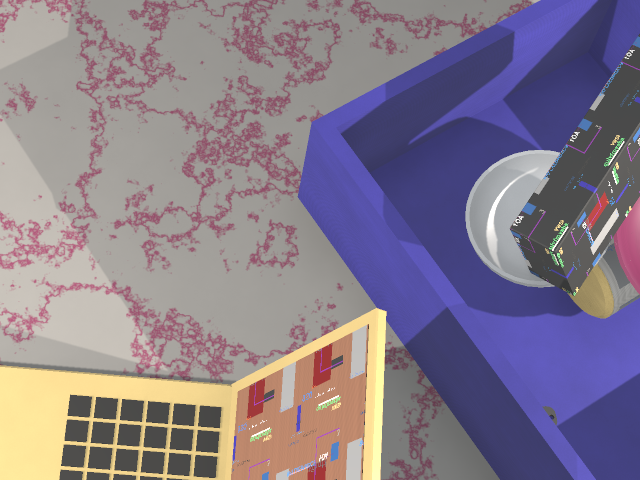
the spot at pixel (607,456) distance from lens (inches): 47.2
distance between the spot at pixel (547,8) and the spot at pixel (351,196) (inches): 8.6
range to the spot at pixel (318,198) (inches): 48.4
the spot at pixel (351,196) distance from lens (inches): 45.9
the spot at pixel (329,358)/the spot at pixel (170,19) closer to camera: spot at pixel (329,358)
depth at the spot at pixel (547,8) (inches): 48.3
